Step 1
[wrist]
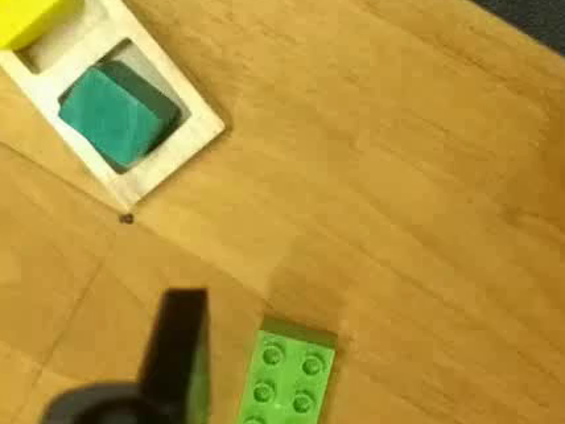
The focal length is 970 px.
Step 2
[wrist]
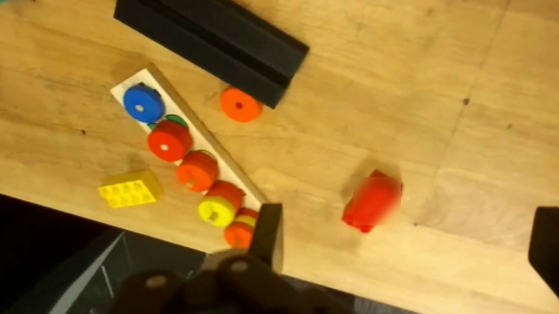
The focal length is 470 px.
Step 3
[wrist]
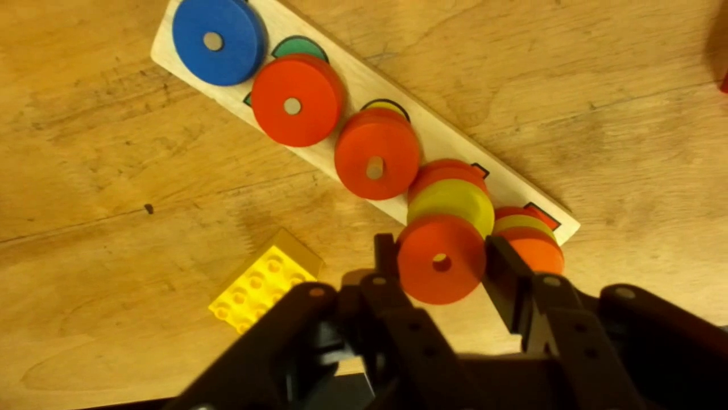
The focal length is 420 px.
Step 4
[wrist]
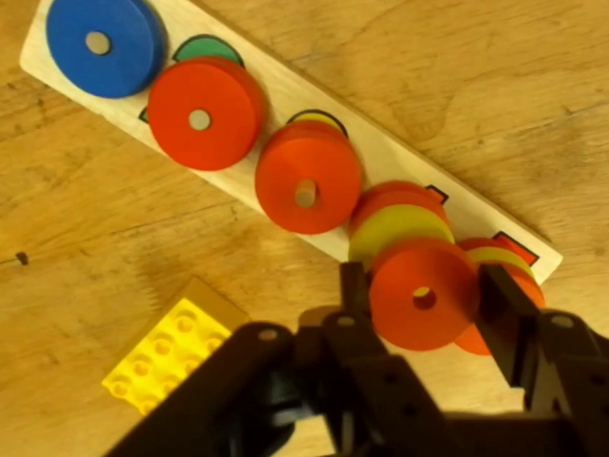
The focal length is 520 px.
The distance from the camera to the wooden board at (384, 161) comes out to 19.7 cm.
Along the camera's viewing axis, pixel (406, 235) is 16.8 cm out.
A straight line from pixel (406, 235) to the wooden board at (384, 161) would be 4.0 cm long.
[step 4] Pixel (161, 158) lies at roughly 21.3 cm from the camera.
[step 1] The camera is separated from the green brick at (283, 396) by 38.3 cm.
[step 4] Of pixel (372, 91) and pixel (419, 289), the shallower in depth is pixel (419, 289).
